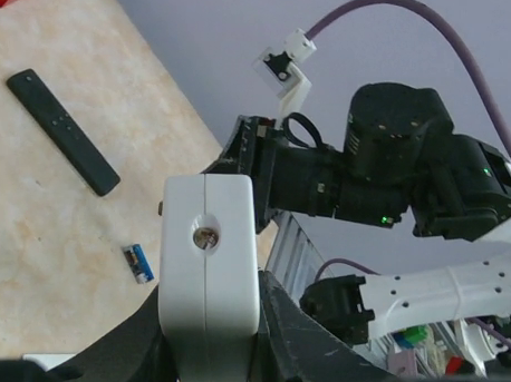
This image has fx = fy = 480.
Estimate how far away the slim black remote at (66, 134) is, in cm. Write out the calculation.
Real span ≈ 14.9 cm
Edges: (16, 73), (111, 189)
Span in pixels = √((111 - 16)² + (189 - 73)²) = 150 px
Distance = focal length · real span / span in pixels = 480 · 14.9 / 150 = 47.7 cm
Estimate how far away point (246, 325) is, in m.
0.098
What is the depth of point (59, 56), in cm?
56.7
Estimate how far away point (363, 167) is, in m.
0.359
